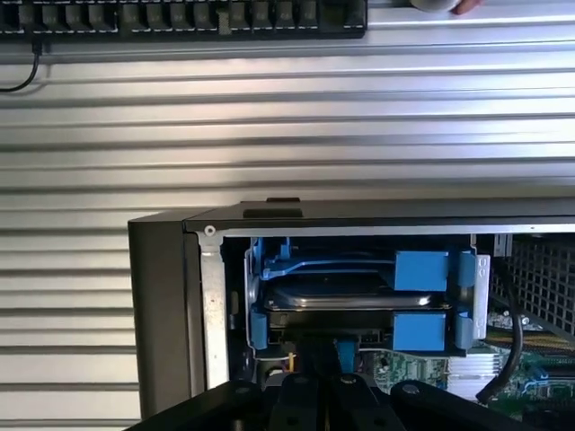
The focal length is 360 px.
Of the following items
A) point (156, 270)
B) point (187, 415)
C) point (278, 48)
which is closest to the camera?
point (187, 415)

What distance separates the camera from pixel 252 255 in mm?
198

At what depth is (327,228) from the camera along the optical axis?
0.163 metres

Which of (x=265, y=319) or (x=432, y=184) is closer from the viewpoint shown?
(x=265, y=319)

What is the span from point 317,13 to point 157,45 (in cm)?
14.8

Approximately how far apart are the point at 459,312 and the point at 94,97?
0.348 meters

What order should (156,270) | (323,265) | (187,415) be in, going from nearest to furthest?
1. (187,415)
2. (156,270)
3. (323,265)

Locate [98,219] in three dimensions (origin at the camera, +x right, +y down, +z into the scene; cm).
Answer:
(-18.4, 0.0, 34.3)

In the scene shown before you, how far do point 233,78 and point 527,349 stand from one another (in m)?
0.319

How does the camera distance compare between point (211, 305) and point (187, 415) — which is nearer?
point (187, 415)

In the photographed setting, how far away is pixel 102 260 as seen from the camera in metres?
0.347

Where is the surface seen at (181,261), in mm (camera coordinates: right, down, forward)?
(-50, 20, 166)

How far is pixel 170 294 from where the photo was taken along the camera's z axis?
168mm

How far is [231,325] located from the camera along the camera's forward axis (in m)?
0.176

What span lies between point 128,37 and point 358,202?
0.252 metres

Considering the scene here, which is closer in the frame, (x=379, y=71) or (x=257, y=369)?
(x=257, y=369)

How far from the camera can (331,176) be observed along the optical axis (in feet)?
1.096

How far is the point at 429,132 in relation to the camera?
1.074 ft

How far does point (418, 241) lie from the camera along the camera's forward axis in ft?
0.620

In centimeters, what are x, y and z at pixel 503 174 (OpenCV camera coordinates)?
(20.4, -4.2, 33.0)

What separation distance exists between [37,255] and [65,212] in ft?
0.175

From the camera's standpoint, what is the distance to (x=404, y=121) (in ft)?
1.072

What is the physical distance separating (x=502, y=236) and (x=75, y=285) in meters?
0.370
